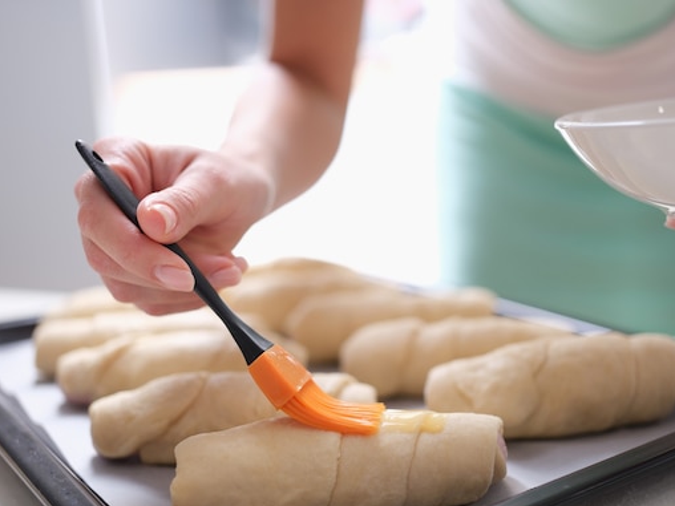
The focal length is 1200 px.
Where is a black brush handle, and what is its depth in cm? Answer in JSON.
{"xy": [201, 282], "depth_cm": 48.9}
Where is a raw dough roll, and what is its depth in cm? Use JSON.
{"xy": [335, 472], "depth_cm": 45.7}
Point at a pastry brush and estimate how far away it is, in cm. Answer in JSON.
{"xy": [251, 343], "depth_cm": 47.7}
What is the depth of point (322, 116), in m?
0.679
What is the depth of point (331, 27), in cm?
69.5
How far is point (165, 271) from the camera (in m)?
0.484
